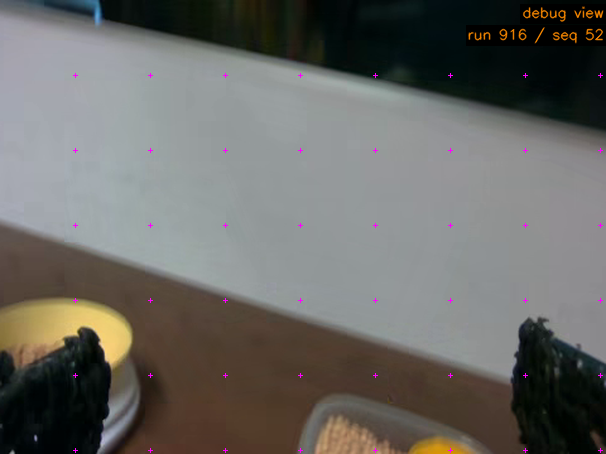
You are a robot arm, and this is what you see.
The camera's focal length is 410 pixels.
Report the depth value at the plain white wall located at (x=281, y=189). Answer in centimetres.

Around 60.9 cm.

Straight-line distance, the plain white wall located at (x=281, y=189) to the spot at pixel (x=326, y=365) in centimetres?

Around 25.5 cm.

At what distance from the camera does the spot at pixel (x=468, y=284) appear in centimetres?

Around 58.2 cm.

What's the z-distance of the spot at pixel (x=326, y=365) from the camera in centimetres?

Around 54.5 cm.

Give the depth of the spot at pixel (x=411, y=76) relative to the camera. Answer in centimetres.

Around 55.0 cm.

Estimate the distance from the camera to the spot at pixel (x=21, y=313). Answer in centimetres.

Around 35.0 cm.

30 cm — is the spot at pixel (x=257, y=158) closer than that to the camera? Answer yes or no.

No.

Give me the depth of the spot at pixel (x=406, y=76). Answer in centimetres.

Around 55.1 cm.

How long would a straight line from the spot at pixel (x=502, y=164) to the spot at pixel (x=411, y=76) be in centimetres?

Around 16.8 cm.

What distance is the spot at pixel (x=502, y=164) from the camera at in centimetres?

Around 53.8 cm.

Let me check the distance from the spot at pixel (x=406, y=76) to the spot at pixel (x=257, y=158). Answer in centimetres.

Around 23.7 cm.

